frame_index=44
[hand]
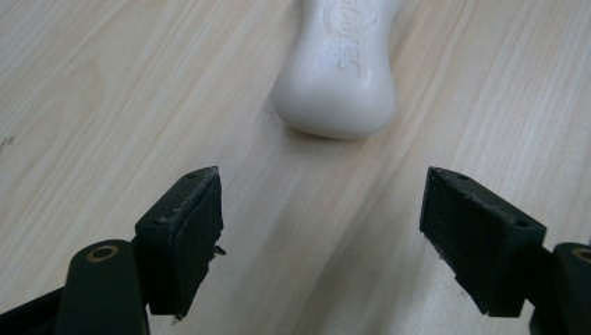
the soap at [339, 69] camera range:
12 centimeters
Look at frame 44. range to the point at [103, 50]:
17 centimeters
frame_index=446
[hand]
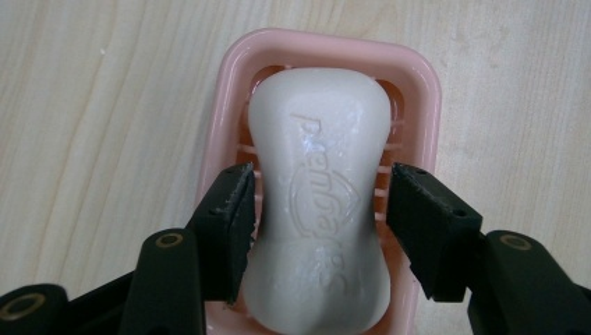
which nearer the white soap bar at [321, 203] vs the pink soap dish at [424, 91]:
the white soap bar
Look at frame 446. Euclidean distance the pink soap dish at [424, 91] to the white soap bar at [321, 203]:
6 centimeters
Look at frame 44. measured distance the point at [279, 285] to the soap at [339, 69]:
9 centimeters
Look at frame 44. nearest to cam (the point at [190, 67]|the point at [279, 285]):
the point at [279, 285]
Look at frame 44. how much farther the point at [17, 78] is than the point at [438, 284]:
5 centimeters
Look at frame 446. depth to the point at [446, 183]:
14 centimeters
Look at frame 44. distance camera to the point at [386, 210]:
13 centimeters
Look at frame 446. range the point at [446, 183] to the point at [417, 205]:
7 centimeters
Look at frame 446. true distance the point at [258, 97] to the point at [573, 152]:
15 centimeters
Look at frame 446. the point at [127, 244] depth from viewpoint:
14 centimeters
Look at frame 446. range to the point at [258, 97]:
9 centimeters
